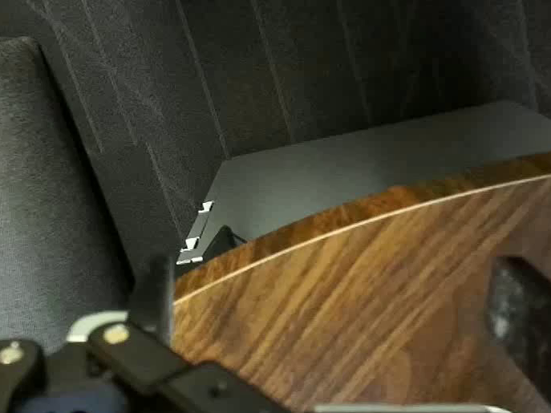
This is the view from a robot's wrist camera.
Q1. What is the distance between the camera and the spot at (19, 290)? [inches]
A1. 39.3 in

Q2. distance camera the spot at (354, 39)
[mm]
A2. 1197 mm

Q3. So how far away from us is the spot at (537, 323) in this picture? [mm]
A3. 141 mm

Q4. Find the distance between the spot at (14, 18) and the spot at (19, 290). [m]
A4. 0.604 m

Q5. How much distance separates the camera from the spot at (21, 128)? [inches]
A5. 39.3 in

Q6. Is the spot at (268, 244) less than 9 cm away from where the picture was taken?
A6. No

